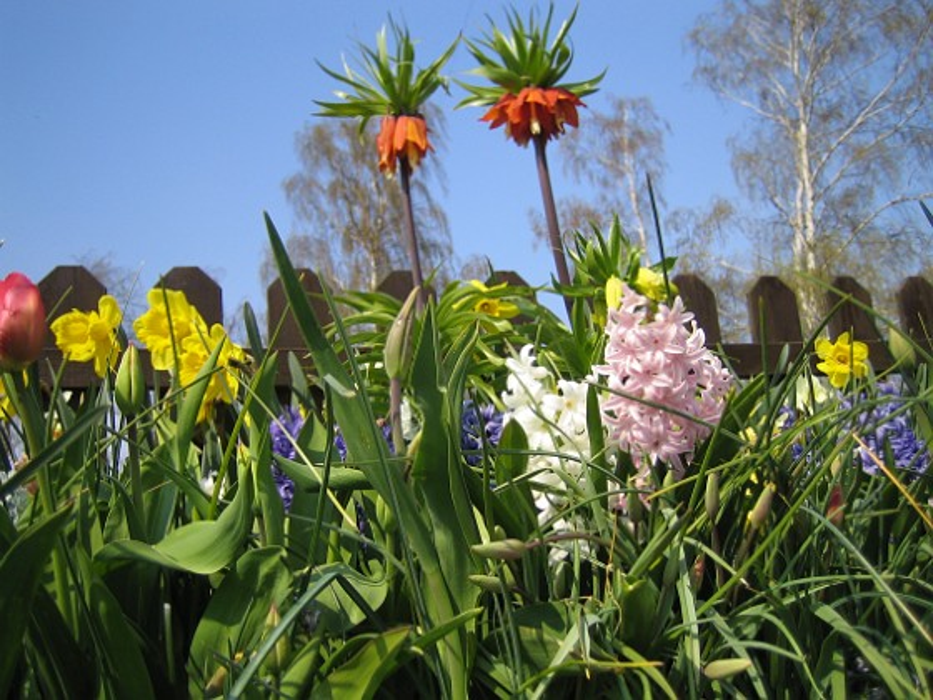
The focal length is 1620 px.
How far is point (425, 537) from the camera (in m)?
0.945
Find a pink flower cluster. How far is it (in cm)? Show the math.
Pixel: (658, 382)
Edge pixels: (645, 297), (677, 474)
Size in the image = √((677 − 645)² + (474 − 297)²) = 180 px
Real size ≈ 11.6 cm
Distance = focal length × real size / size in the image = 1620 × 11.6 / 180 = 104.4 cm
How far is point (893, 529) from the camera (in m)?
1.056
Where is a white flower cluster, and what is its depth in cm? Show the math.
Pixel: (548, 434)
Edge pixels: (532, 345), (552, 557)
Size in the image = √((552 − 532)² + (557 − 345)²) = 213 px
Real size ≈ 15.4 cm
Distance = focal length × real size / size in the image = 1620 × 15.4 / 213 = 117.1 cm
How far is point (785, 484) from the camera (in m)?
1.032
